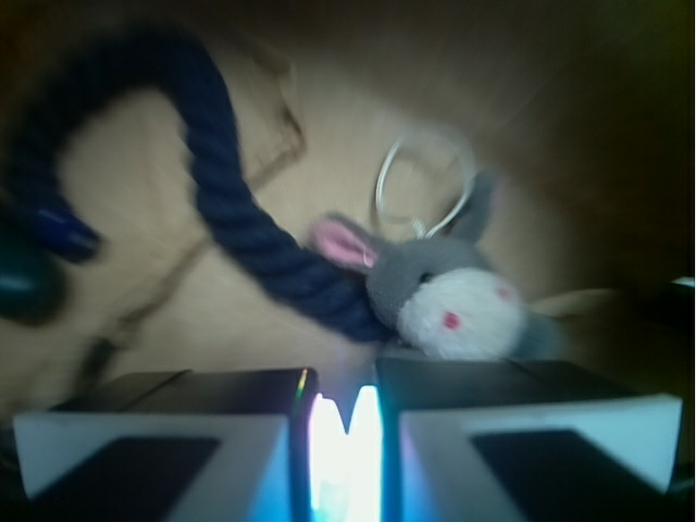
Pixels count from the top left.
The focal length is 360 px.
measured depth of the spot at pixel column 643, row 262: 0.120 meters.
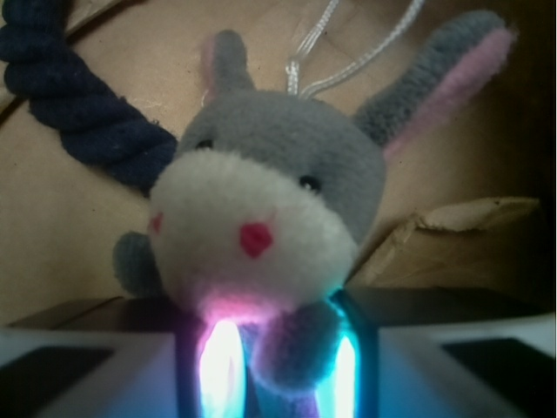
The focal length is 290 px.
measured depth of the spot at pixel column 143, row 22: 0.075 meters.
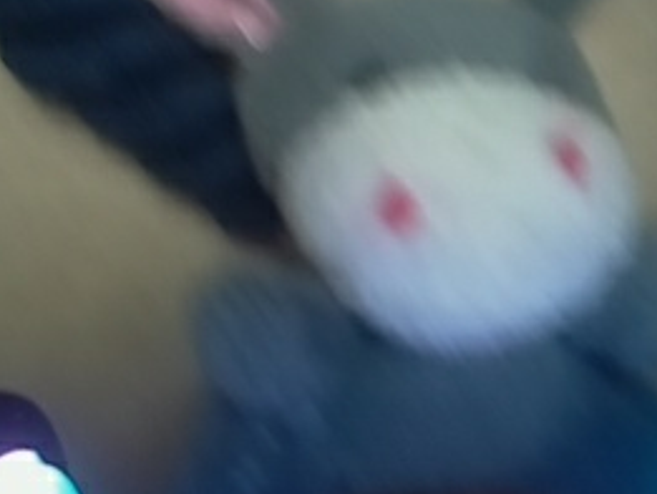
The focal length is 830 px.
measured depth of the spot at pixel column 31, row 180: 0.110 meters.
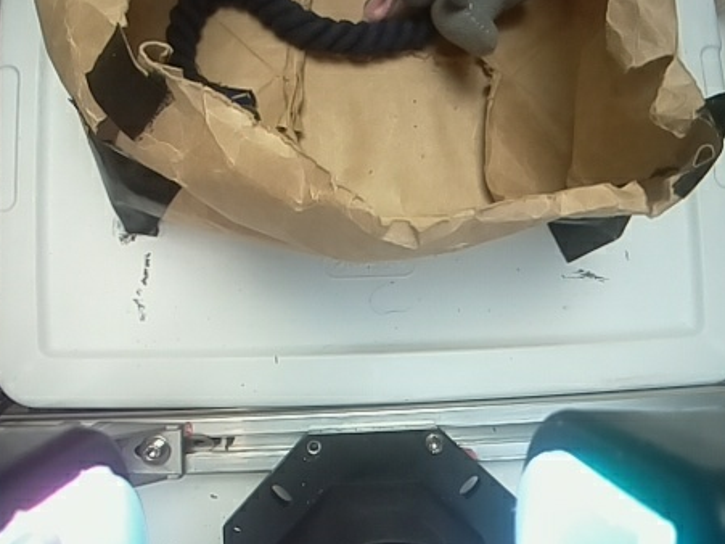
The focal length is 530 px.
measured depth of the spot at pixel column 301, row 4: 0.290 meters.
